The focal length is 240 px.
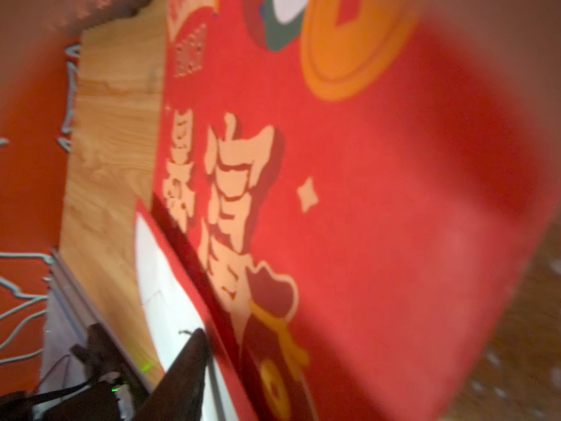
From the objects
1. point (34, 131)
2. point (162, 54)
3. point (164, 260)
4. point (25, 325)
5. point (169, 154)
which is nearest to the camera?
point (164, 260)

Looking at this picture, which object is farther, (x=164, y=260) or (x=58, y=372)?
(x=58, y=372)

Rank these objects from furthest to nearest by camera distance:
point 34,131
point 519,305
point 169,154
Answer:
point 34,131 > point 169,154 > point 519,305

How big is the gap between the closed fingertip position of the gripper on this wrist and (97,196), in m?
0.31

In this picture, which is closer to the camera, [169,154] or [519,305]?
[519,305]

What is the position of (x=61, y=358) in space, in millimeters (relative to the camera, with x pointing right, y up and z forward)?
(-355, -224, 354)

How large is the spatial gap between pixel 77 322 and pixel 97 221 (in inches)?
6.05

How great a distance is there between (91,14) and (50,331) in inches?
18.82

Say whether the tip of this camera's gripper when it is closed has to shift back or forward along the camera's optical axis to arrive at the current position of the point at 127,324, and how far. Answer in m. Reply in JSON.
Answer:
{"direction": "forward", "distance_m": 0.145}

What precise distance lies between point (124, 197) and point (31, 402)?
0.18m

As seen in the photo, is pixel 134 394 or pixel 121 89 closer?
pixel 134 394

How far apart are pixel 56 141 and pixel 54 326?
0.973 feet

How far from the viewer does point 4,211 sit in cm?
33.2

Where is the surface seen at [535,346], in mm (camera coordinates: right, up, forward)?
(85, -43, 89)

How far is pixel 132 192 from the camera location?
0.24 metres

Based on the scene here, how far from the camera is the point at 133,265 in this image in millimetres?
234

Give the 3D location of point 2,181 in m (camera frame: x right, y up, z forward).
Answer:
(-0.427, 0.041, 0.322)

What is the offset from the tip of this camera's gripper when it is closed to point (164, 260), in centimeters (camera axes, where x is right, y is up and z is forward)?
(-6.7, 1.9, 5.1)

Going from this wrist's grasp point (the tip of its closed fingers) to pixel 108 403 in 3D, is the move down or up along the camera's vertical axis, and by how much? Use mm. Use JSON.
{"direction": "down", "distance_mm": 124}

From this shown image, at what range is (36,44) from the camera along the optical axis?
0.32 meters

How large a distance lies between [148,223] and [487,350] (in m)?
0.19

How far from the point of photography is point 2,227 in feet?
1.10

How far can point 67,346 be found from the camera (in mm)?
340

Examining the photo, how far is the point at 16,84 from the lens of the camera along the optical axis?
0.31 metres

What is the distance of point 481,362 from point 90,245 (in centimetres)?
38.9

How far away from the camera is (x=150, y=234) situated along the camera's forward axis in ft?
0.54

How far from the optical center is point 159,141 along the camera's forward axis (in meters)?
0.20
